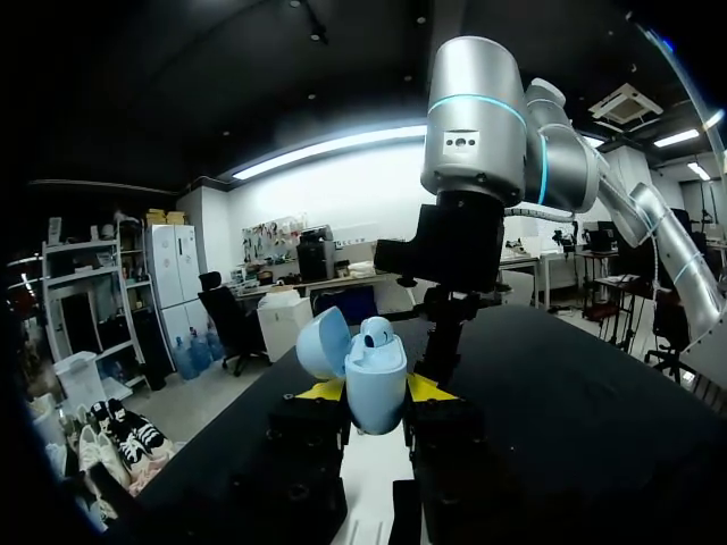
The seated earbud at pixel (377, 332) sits 0.11 m from the camera.
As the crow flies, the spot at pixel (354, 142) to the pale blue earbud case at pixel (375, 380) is 3.18 m.
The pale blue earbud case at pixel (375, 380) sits 0.08 m from the camera.
